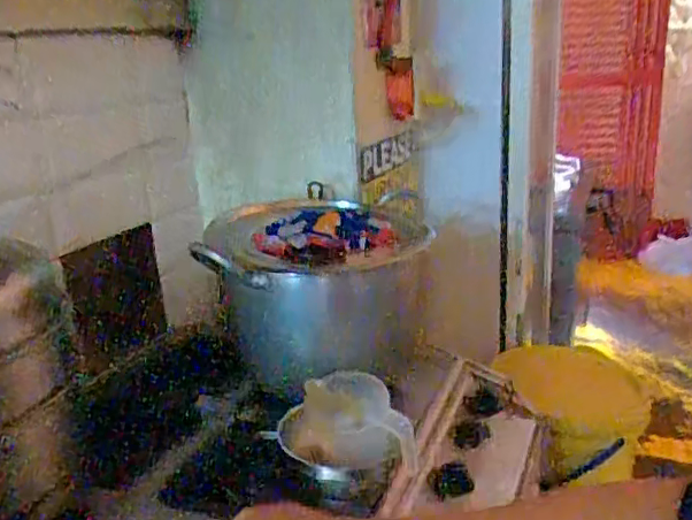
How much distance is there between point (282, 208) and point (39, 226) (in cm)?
32.6

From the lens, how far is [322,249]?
83.3cm

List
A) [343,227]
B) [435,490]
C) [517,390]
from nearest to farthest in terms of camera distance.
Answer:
[435,490], [343,227], [517,390]

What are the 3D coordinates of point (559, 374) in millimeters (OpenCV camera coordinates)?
(337, 181, 1042)

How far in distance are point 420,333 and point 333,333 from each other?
0.546 feet

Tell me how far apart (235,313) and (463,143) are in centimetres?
50.9

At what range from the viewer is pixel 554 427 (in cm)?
102.2

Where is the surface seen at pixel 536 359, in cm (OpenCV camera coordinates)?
(30.2, 15.8, 104.6)

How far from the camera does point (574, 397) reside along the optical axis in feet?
3.437

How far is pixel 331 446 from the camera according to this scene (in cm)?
74.7

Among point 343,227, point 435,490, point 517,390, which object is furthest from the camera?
point 517,390

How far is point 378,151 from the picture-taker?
3.685 ft

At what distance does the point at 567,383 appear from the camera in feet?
3.439

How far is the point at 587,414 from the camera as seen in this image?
1.044 meters

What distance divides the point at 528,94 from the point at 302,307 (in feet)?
1.743

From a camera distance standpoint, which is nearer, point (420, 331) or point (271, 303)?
point (271, 303)

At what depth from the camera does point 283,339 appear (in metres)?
0.889

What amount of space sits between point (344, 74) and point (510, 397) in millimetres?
553

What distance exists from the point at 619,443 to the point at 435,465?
1.342 ft

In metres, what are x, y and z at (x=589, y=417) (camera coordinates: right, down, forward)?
(0.385, 0.249, 1.046)

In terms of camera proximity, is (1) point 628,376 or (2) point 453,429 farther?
(1) point 628,376

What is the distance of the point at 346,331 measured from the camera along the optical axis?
90.9cm

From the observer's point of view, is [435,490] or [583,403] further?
[583,403]
